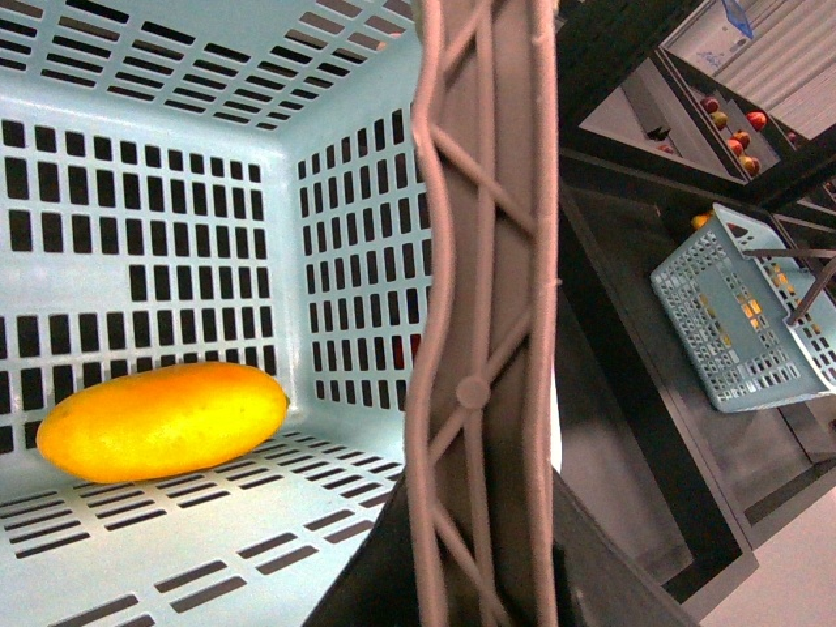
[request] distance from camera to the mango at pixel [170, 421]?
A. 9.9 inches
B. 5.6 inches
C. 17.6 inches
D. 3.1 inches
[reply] A. 9.9 inches
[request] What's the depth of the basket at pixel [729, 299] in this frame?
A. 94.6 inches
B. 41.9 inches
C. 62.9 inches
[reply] B. 41.9 inches
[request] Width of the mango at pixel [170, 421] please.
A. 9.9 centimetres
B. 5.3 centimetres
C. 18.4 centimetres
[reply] B. 5.3 centimetres
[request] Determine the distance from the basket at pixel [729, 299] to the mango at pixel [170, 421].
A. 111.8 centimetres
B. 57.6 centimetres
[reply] A. 111.8 centimetres
